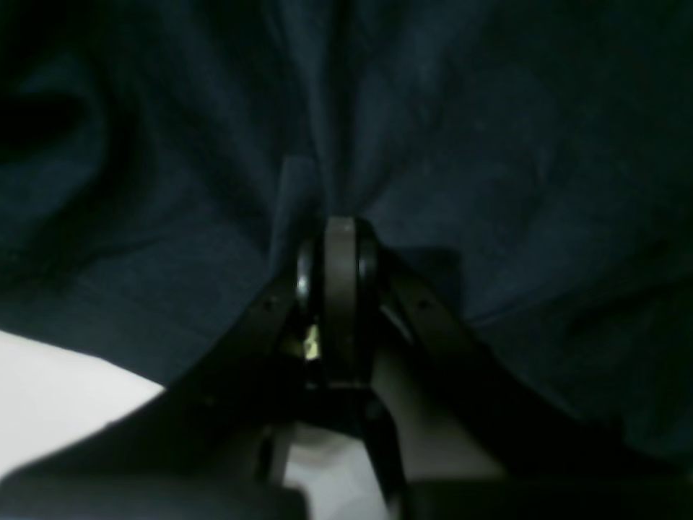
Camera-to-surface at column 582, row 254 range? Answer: 146 mm
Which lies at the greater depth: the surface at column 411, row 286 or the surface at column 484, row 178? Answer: the surface at column 484, row 178
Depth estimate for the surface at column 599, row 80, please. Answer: 143 mm
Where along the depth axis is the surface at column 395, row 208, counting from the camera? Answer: 143 mm
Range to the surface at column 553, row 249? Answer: 146 mm
